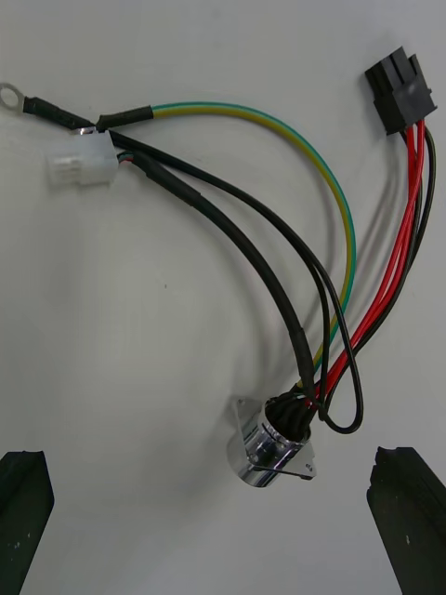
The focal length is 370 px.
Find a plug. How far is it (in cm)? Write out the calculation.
Position in the image: (400, 91)
Opposite edges: (385, 58), (414, 123)
Apparent size = sqrt((414 - 385)^2 + (123 - 58)^2) = 71 px
Physical size ≈ 2.3 cm
Distance from the camera = focal length * physical size / apparent size = 370 * 2.3 / 71 = 12.0 cm
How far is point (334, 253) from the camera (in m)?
0.14
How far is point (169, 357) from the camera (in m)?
0.13
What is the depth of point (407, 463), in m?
0.09
